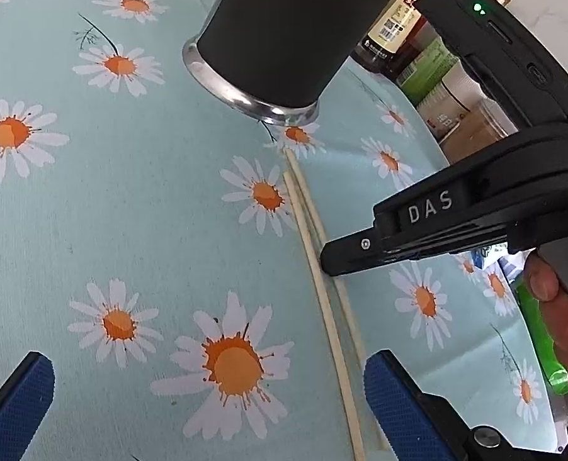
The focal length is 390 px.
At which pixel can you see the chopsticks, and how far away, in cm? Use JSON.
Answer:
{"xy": [327, 304], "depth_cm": 20.6}

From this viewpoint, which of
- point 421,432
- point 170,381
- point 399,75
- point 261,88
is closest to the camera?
point 421,432

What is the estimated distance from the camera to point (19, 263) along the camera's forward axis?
13.2 centimetres

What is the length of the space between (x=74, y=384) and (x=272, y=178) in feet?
0.545

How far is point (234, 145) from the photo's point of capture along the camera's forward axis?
241mm

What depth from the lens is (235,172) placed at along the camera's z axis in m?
0.227

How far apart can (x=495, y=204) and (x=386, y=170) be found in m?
0.220

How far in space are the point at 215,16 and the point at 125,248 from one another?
0.182 meters

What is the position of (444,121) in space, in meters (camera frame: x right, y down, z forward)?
(0.190, -0.126, 0.416)

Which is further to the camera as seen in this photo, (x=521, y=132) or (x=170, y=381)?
(x=170, y=381)

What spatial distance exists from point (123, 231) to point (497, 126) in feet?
1.234

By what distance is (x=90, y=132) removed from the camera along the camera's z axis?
0.188 meters

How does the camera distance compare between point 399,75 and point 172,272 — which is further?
point 399,75

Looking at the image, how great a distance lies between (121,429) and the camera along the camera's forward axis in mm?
122

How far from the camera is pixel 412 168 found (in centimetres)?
36.0

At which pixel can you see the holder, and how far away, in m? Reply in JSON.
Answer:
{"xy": [305, 10], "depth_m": 0.215}

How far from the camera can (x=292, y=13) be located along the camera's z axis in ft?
0.714

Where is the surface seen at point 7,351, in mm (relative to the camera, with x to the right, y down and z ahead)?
(-101, 45, 113)

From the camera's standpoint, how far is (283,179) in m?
0.247
